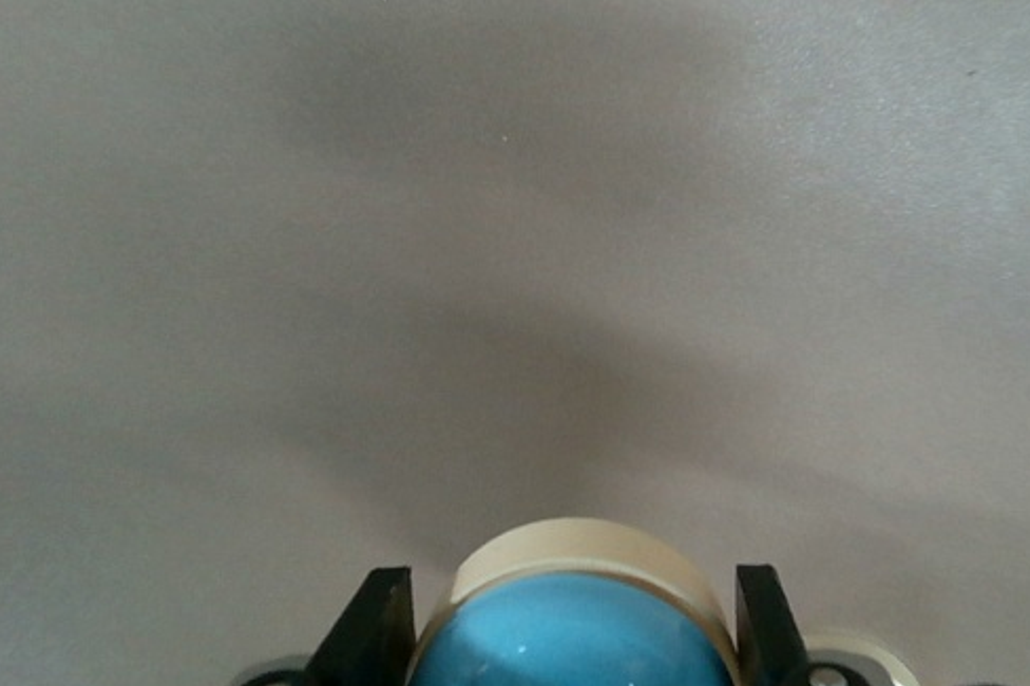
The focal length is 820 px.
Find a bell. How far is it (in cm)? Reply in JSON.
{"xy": [573, 680], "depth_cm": 12.0}
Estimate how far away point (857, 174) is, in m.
0.198
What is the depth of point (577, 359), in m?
0.215
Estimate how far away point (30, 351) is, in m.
0.225
